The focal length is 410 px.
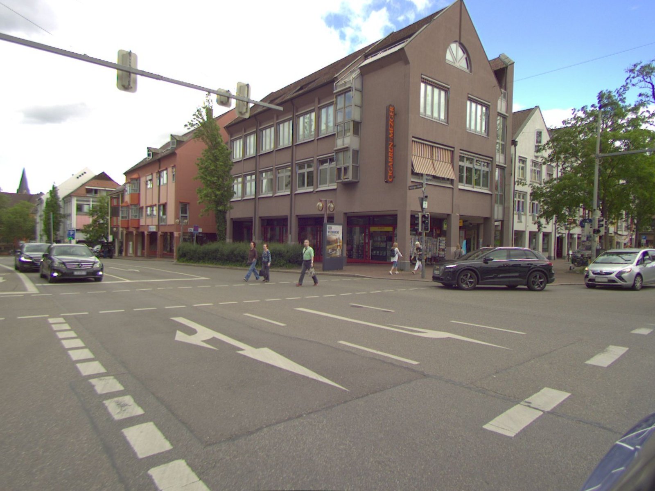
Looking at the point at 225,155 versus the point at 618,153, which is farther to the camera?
the point at 225,155

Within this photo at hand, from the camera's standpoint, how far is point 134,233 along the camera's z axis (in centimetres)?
5277

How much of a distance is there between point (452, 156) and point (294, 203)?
11.5 meters

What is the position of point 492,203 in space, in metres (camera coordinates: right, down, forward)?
(11.22, -2.80, 28.42)

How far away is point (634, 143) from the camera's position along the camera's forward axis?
923 inches

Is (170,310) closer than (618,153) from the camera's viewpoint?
Yes

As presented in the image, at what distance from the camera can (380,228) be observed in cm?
2746

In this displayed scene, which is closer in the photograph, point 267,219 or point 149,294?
point 149,294

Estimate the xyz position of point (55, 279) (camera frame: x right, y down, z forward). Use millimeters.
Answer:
(-9868, 1190, 14156)

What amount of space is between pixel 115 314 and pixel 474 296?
10.1m

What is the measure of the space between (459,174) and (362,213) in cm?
658

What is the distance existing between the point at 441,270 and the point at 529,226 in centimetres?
3170

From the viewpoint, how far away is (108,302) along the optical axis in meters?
9.55

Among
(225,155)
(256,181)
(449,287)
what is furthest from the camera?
(256,181)

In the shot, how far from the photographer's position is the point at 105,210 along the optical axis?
66.3 metres

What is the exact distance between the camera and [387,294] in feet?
41.9

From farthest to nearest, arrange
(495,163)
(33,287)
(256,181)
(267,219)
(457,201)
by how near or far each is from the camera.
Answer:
1. (267,219)
2. (256,181)
3. (495,163)
4. (457,201)
5. (33,287)

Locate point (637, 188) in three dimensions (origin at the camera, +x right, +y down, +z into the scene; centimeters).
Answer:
(1728, -309, 2381)

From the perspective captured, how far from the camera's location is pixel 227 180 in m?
31.0

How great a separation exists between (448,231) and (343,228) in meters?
6.43

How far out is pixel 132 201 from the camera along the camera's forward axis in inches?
2009

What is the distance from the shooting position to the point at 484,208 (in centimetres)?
2768

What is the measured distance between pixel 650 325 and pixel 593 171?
18.0m
